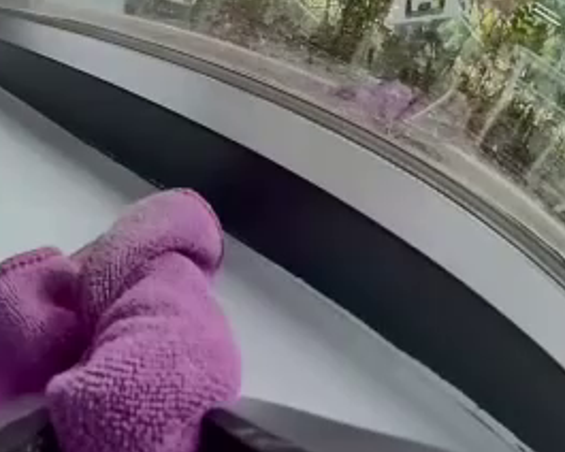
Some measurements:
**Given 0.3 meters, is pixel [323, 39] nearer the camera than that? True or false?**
True.

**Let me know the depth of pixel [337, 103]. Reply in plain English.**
0.209 meters.

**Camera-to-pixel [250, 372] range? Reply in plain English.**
Estimated at 0.131 meters.

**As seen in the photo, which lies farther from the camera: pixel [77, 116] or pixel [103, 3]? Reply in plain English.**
Pixel [103, 3] is farther.

